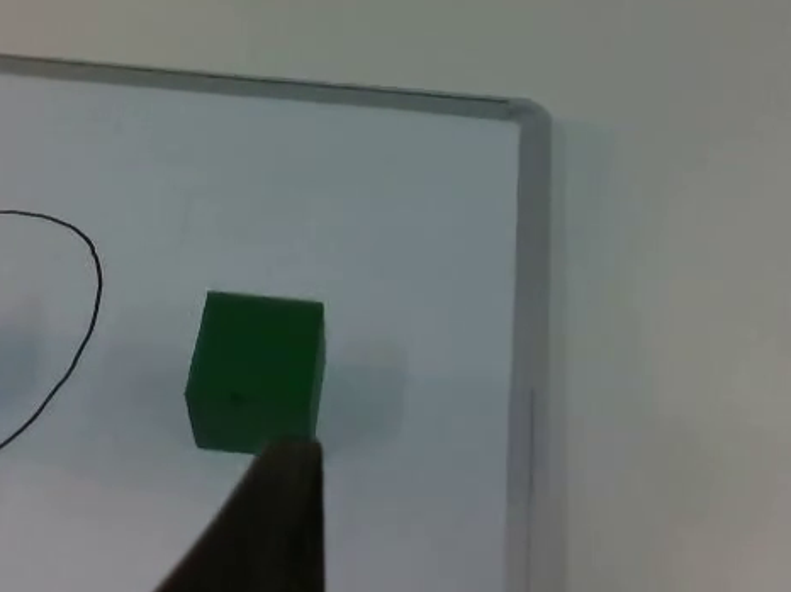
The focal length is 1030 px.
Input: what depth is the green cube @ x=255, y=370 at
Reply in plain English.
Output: The depth is 409 mm.
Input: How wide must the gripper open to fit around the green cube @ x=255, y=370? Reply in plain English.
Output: roughly 52 mm
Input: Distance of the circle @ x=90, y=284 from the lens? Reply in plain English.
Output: Approximately 496 mm.
